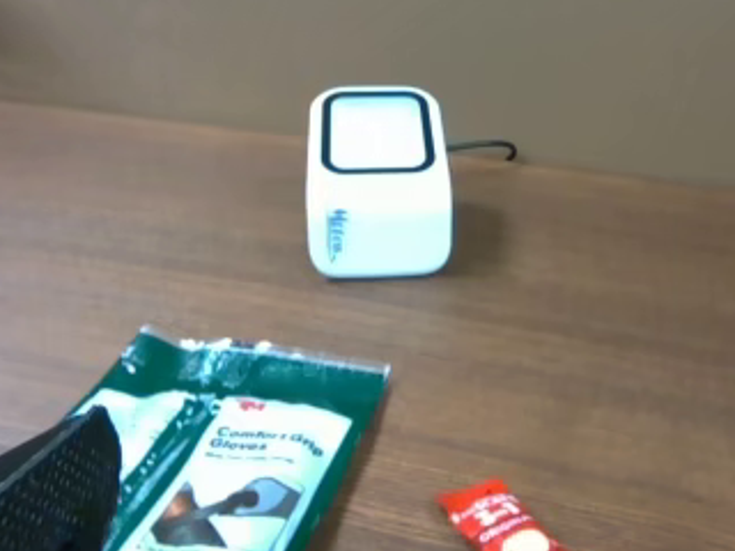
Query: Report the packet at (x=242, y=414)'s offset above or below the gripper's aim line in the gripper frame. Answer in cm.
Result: 16.5 centimeters down
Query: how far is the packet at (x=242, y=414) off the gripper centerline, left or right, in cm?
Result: 10.7 centimeters to the left
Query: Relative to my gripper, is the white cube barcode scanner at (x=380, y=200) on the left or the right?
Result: left
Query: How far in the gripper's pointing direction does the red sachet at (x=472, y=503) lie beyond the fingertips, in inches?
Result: 6.0 inches
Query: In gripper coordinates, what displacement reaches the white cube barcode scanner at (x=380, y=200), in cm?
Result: 6.1 centimeters to the left; 12.7 centimeters down; 33.1 centimeters forward
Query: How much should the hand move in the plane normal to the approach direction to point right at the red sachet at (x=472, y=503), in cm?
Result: 0.3 centimeters to the left; 17.9 centimeters down
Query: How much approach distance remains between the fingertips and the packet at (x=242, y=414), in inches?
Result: 7.4 inches
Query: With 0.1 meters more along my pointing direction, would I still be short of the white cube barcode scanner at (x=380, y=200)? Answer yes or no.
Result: yes
